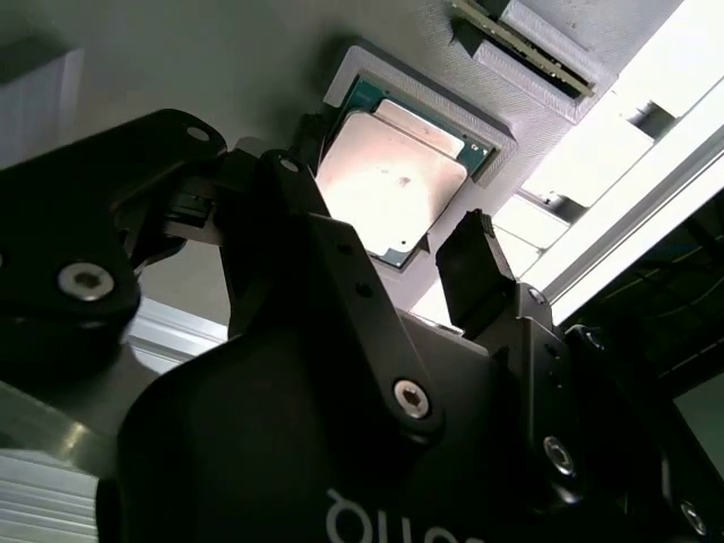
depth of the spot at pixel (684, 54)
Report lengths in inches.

5.3 in

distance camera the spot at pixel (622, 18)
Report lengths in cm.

12.4 cm

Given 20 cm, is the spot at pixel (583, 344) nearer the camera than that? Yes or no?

Yes

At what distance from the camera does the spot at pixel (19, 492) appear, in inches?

12.9 in

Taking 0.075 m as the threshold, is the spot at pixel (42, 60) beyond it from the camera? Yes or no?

Yes

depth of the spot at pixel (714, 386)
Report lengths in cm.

100.9 cm

